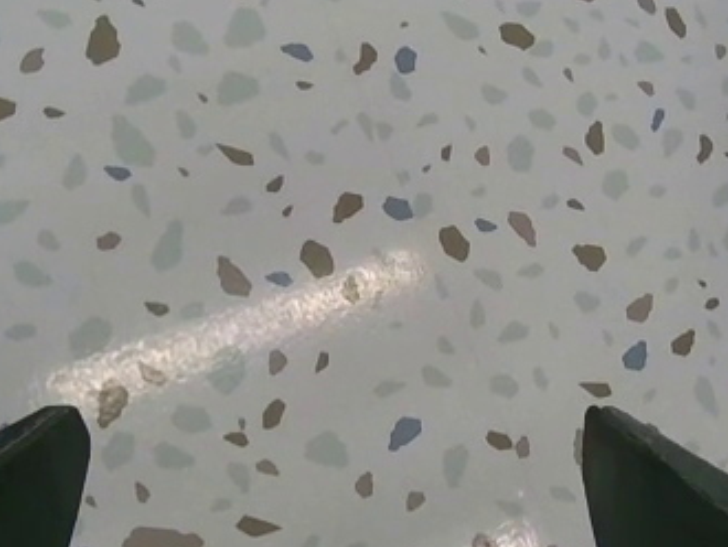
Prompt: What depth does the camera see the point at (x=713, y=47) at?
[A] 101.1 centimeters [B] 51.5 centimeters
Response: B

Prompt: What depth does the camera see the point at (x=307, y=470) at?
[A] 23.5 centimeters [B] 37.1 centimeters [C] 14.9 centimeters
Response: B

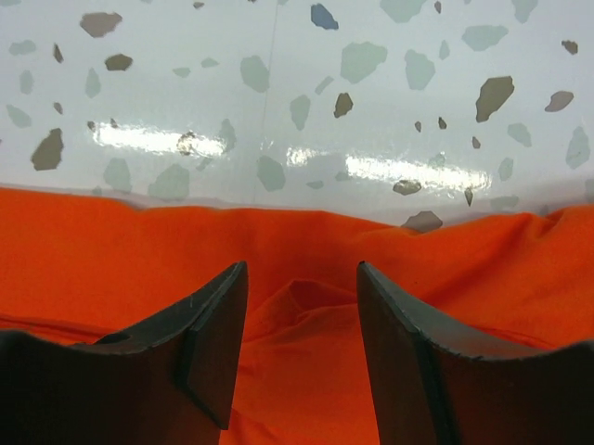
Prompt: What depth does the camera see the point at (x=203, y=46) at?
[A] 18.0 centimeters [B] 35.9 centimeters
Response: A

Prompt: What depth does the camera see the point at (x=346, y=311) at?
[A] 16.8 centimeters [B] 46.4 centimeters [C] 77.1 centimeters [D] 27.9 centimeters
Response: A

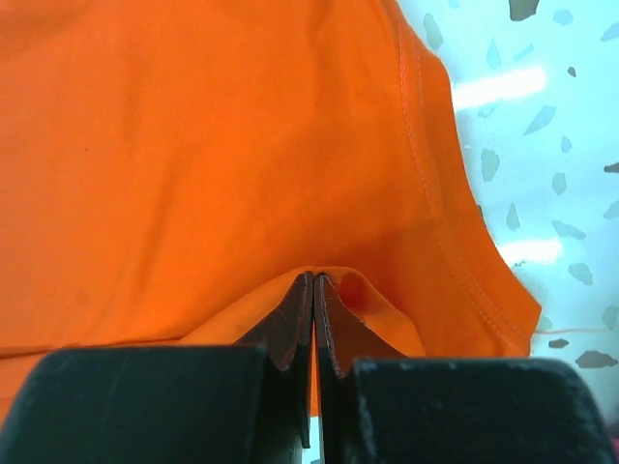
Prompt: What depth does the camera see the point at (x=286, y=445) at?
[A] 4.0 centimeters [B] 6.3 centimeters
Response: B

Prompt: What depth does the camera see the point at (x=13, y=183) at?
[A] 123.1 centimeters [B] 75.0 centimeters [C] 45.7 centimeters [D] 27.8 centimeters
Response: D

